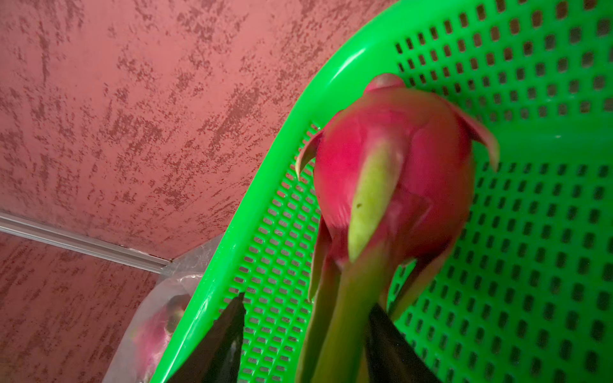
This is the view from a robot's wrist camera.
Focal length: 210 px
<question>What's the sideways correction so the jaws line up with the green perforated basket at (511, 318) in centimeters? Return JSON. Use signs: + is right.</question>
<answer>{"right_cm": 10.2}</answer>
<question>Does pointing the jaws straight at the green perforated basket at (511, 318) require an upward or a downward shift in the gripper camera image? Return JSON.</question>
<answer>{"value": "down"}</answer>
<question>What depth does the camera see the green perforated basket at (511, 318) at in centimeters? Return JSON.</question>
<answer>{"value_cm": 10.5}</answer>
